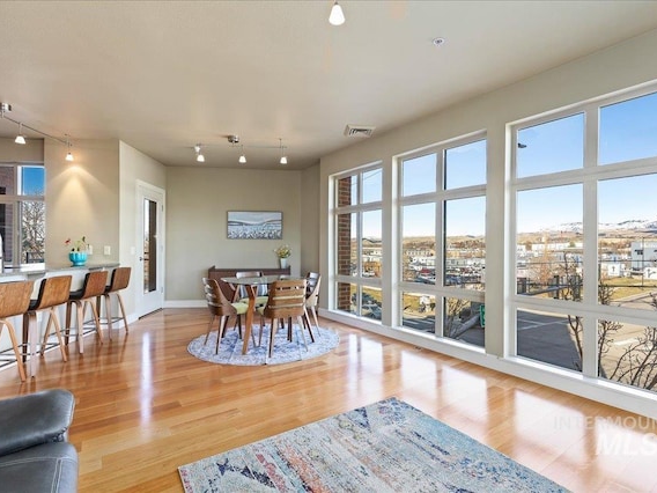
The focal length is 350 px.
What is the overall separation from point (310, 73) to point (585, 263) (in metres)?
2.91

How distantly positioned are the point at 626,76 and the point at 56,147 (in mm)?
6814

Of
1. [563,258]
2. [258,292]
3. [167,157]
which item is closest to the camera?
[563,258]

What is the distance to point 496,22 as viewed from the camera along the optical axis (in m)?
2.41

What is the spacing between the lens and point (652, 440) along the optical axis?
2.21 metres

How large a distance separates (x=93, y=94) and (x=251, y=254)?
4.04 m

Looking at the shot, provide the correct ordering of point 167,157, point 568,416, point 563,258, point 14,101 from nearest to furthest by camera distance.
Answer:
point 568,416
point 563,258
point 14,101
point 167,157

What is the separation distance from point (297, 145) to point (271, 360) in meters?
3.28

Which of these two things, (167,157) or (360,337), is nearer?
(360,337)

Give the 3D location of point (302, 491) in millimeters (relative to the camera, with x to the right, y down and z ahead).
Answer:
(-131, 1246, 1802)

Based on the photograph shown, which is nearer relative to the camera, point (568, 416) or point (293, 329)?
point (568, 416)

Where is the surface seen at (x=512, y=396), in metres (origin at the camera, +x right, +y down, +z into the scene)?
(1.53, 1.24, 2.88)

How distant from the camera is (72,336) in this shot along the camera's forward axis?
4569 millimetres

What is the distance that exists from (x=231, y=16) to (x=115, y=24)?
2.72ft

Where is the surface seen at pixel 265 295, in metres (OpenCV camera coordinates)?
(-0.92, 0.72, 5.20)

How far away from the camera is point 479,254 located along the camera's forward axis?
3.92m

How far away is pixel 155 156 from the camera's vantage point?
20.5ft

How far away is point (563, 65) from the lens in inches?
117

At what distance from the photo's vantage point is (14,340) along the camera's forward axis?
3.10 meters

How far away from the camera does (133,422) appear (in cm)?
251

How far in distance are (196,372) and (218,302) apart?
32.4 inches

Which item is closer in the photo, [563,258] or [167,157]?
[563,258]

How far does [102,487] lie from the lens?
6.07ft
